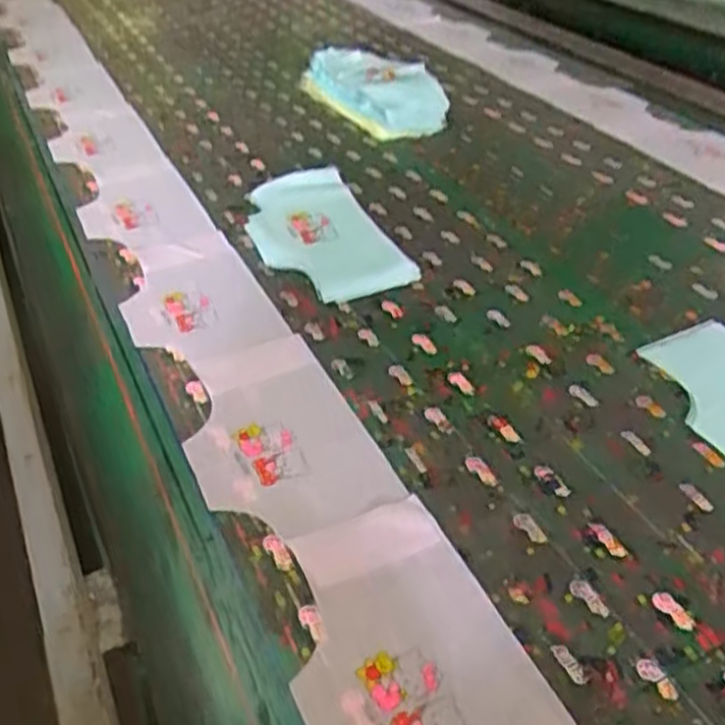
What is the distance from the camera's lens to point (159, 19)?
230.2 cm

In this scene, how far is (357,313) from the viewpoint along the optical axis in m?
0.92

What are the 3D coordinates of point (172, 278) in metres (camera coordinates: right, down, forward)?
(-0.247, -0.109, 0.999)

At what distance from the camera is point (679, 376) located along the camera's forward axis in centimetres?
82.8

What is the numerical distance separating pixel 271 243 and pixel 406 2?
170.2 centimetres

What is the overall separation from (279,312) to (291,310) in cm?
1.4

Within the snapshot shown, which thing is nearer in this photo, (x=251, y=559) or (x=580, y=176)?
(x=251, y=559)

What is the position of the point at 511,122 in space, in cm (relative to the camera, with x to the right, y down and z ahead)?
(28.1, -45.3, 144.7)

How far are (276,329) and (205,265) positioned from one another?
0.651 feet

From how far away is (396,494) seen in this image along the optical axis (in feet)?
2.27

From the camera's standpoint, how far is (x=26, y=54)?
2.07 m

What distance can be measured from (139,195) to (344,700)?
2.873 ft

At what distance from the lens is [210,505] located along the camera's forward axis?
0.69 m

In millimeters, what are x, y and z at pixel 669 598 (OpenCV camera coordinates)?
(243, 187, 608)

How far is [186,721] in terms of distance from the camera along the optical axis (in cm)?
55.5

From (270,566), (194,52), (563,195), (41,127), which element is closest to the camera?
(270,566)

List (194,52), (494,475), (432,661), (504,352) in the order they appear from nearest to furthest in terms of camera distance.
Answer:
(432,661), (494,475), (504,352), (194,52)

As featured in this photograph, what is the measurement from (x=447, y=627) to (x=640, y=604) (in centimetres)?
15.5

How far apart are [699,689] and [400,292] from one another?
0.56 m

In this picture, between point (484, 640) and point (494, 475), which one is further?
point (494, 475)

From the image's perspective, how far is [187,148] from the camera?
1.43m

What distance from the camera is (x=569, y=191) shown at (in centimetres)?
122.5

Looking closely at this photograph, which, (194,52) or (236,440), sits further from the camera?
(194,52)
